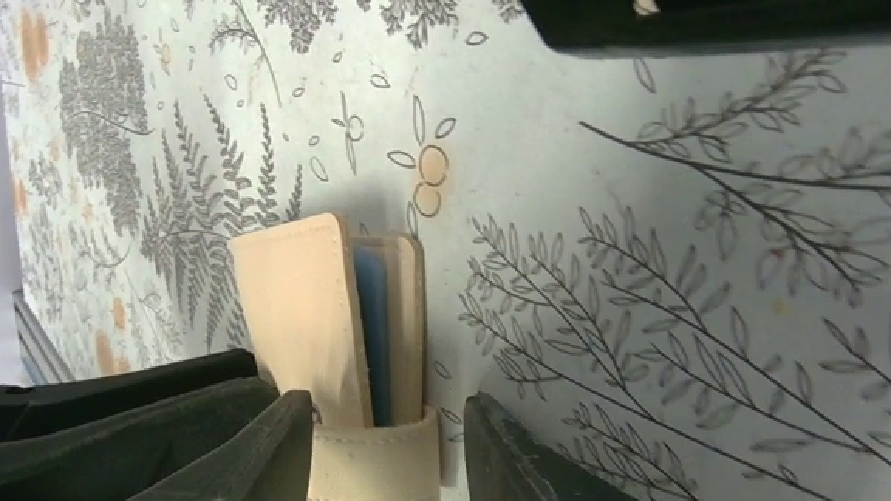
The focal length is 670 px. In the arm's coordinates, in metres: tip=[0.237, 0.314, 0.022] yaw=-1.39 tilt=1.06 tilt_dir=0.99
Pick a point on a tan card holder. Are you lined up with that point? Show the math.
Tan card holder: pixel (373, 481)
Where the gripper would land if lowered straight down: (449, 391)
Error right in the image: about -0.009 m
Error up in the image: about -0.023 m
Image right, in the arm's axes = (cos(yaw), sin(yaw)) = (cos(-1.39), sin(-1.39)) = (0.180, -0.984)
Image up, in the arm's axes = (-sin(yaw), cos(yaw)) = (0.984, 0.180)
Move = error right * image right + error up * image up = -0.009 * (0.180, -0.984) + (-0.023) * (0.984, 0.180) = (-0.024, 0.005) m
Target = tip + move = (0.237, 0.314) + (-0.024, 0.005) = (0.213, 0.319) m
Distance to move = sqrt((-0.024)^2 + 0.005^2) = 0.025 m
Lined up (within 0.02 m)? 0.025 >= 0.02, so no
